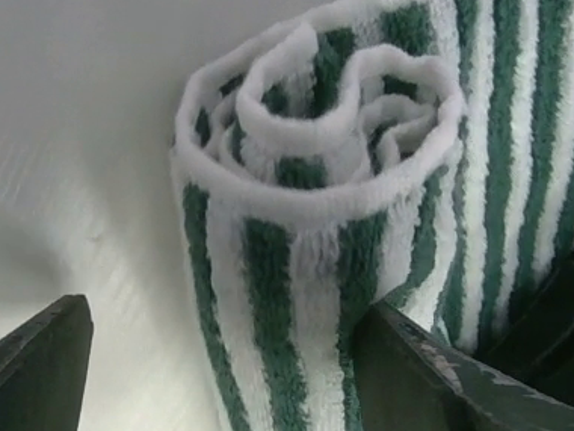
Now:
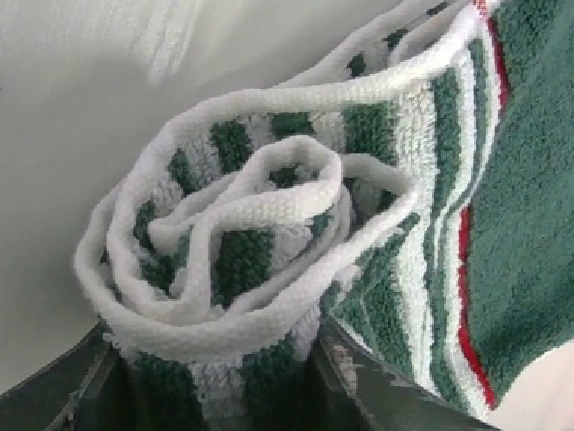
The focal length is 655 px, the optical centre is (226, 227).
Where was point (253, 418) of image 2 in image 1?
moved
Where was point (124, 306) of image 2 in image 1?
moved
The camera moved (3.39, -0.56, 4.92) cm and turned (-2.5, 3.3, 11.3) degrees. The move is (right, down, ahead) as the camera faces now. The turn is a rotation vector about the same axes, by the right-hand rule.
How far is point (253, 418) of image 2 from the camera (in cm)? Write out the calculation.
In image 1: it moved, so can't triangulate
Depth ≈ 11.4 cm
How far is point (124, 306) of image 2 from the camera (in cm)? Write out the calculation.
In image 1: it moved, so can't triangulate
Depth ≈ 11.0 cm
